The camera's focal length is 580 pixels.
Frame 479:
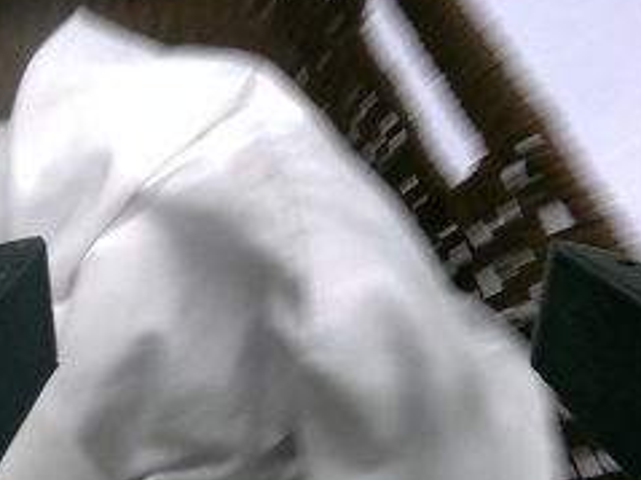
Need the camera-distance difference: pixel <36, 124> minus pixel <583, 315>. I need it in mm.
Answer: 60 mm
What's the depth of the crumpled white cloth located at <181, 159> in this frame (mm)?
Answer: 148 mm
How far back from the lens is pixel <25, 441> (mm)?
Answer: 126 mm
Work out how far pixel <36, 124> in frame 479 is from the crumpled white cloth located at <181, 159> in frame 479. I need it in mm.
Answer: 45 mm
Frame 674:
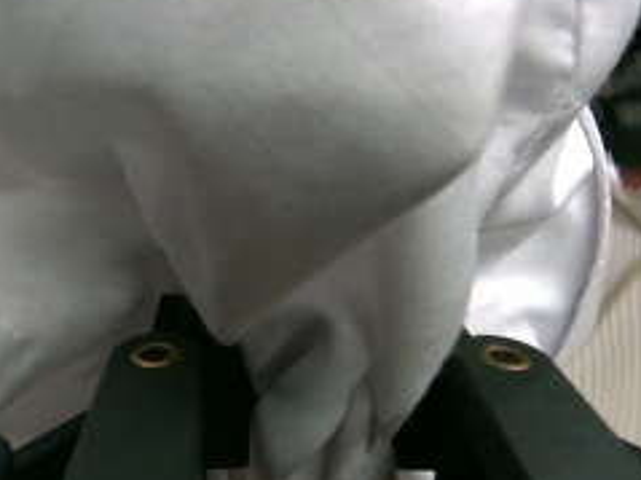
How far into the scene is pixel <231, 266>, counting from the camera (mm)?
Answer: 69 mm
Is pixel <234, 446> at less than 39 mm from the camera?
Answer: No
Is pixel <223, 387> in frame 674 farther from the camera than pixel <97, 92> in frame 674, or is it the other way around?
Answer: Pixel <223, 387> in frame 674
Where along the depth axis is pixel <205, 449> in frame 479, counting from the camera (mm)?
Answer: 145 mm
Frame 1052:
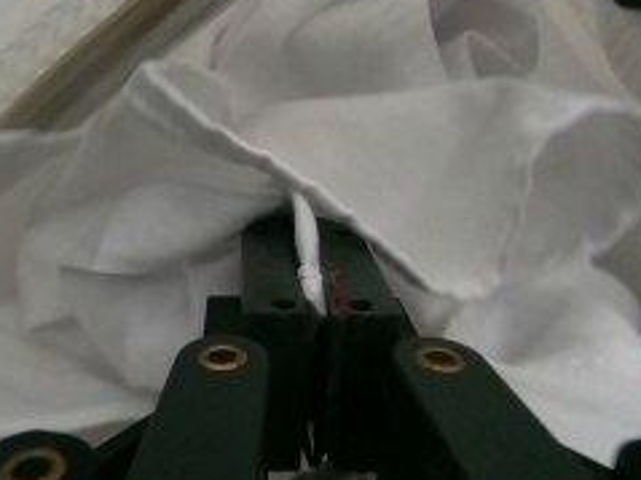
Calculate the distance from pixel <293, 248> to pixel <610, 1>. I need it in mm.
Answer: 61 mm
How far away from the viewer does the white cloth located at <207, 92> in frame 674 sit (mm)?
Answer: 55 mm
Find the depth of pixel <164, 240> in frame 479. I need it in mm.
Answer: 141 mm
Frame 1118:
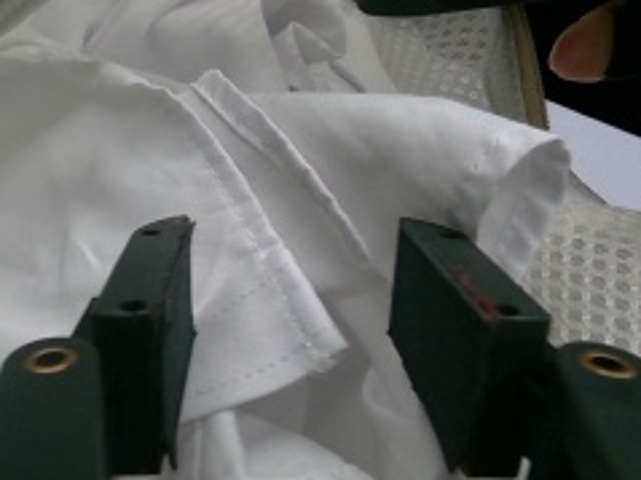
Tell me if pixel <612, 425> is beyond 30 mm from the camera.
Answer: Yes
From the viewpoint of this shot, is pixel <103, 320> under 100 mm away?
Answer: Yes
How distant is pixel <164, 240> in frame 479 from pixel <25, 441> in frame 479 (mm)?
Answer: 57 mm
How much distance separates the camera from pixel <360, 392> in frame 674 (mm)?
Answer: 79 mm
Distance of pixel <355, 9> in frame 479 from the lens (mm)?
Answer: 223 mm
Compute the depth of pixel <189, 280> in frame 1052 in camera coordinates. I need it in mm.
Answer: 100 mm
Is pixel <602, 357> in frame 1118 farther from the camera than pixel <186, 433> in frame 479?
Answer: No
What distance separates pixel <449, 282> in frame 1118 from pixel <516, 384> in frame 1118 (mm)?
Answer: 15 mm
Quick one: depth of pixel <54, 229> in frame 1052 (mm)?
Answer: 107 mm
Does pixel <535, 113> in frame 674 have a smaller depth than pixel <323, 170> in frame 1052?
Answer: Yes
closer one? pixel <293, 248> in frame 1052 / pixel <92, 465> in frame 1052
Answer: Pixel <92, 465> in frame 1052
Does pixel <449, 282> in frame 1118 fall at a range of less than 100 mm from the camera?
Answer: Yes
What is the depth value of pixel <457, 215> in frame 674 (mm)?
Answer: 64 mm
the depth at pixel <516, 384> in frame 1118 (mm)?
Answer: 78 mm
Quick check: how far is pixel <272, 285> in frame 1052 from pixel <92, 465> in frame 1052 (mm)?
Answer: 38 mm
